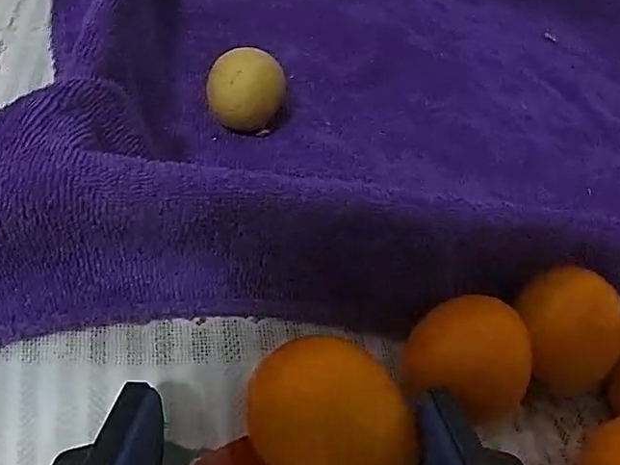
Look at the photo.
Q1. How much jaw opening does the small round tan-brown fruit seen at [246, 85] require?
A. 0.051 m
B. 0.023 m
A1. B

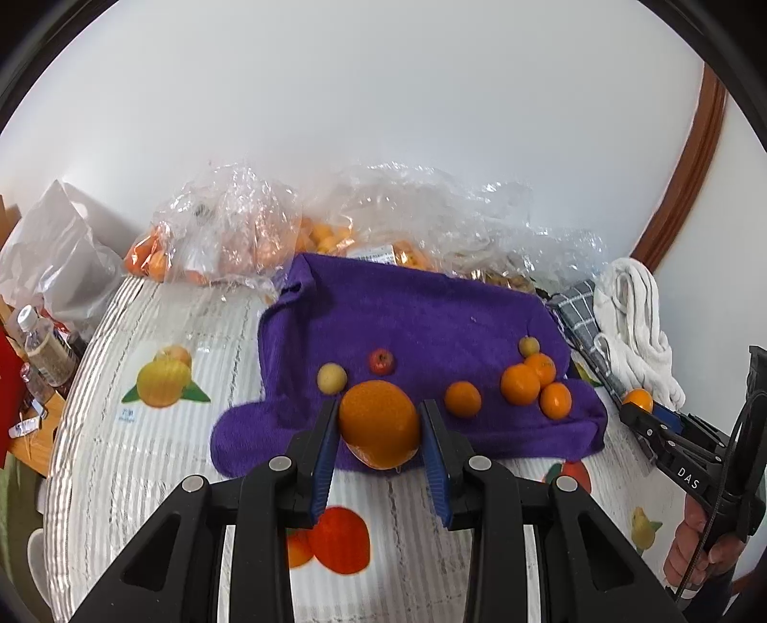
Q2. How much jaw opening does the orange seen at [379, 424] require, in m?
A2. 0.030 m.

